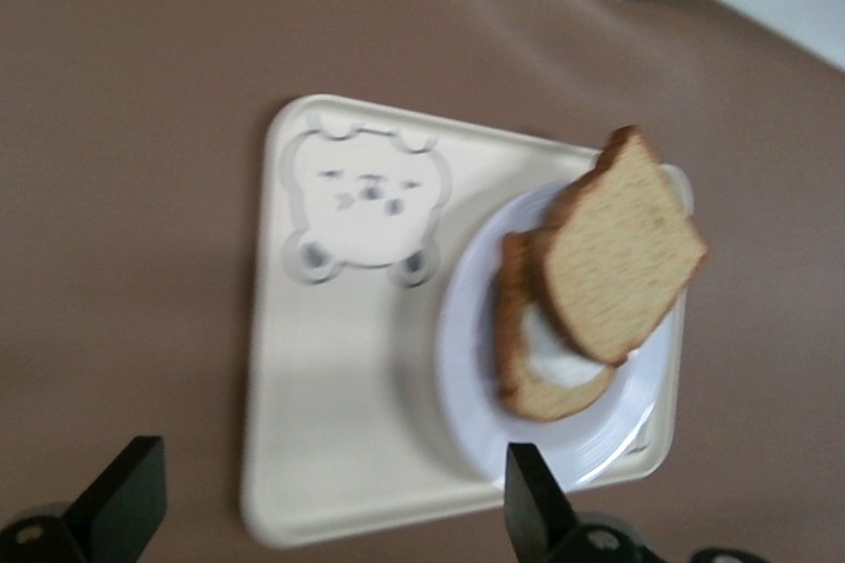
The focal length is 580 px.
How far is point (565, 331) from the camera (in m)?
0.37
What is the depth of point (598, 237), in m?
0.37
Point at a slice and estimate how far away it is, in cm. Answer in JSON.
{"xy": [623, 264], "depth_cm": 38.3}
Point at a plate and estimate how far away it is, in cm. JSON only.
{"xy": [465, 367], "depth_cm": 39.9}
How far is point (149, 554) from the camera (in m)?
0.31
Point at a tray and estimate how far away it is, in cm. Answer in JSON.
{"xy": [339, 382], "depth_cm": 36.0}
